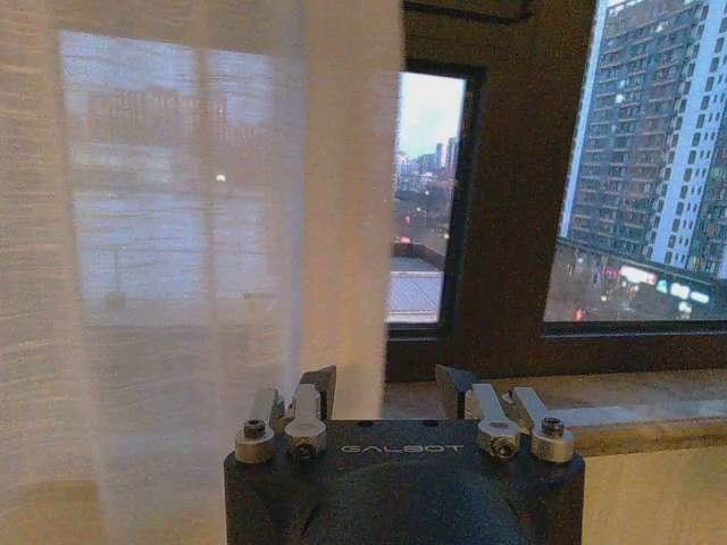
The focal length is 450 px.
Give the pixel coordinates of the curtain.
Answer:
(206, 251)

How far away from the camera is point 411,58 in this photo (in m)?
0.498
